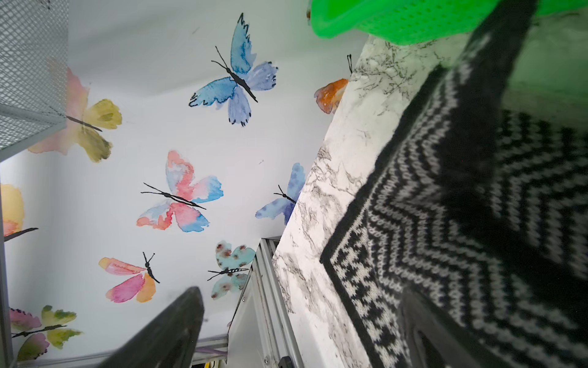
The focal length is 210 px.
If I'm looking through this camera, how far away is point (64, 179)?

I'd say 0.29 metres.

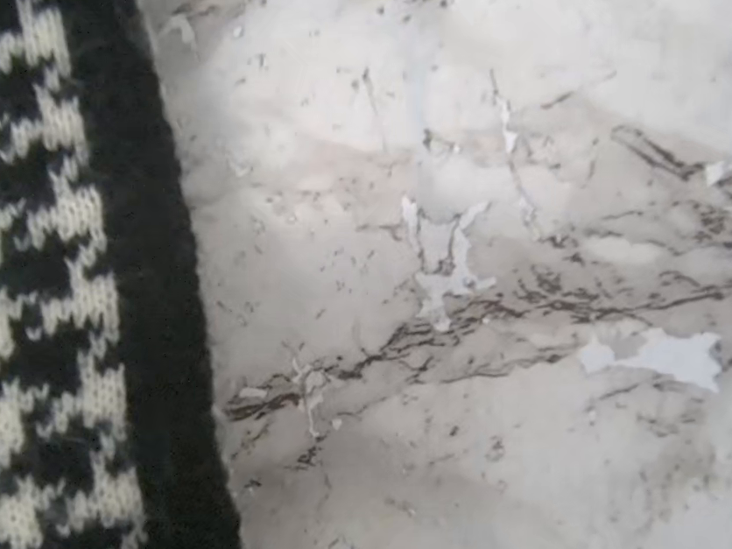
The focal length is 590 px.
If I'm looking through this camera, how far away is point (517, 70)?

I'd say 0.16 metres.

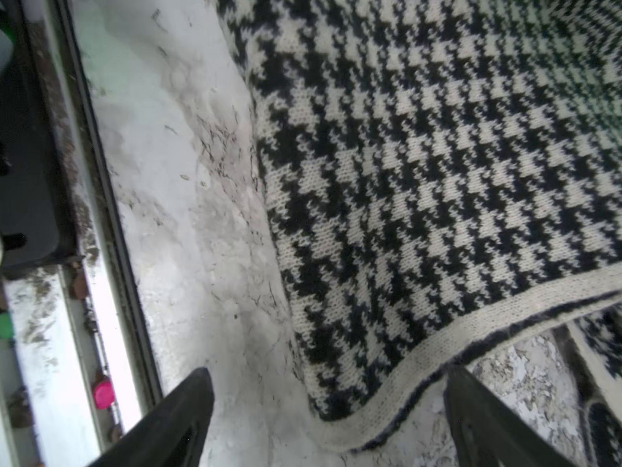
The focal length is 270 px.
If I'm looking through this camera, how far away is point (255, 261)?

I'd say 0.15 metres.

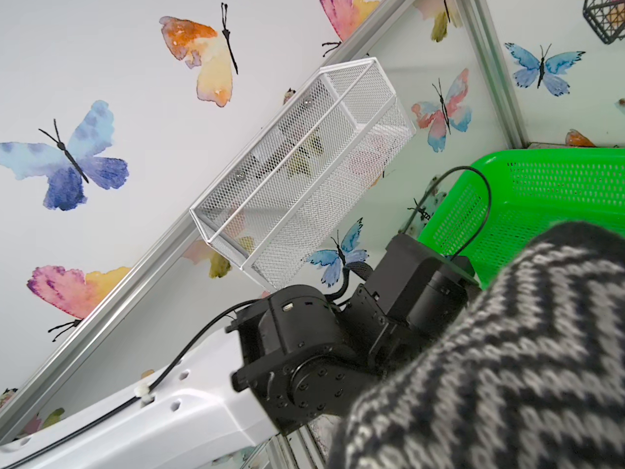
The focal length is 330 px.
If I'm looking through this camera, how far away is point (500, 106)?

I'd say 0.67 metres.

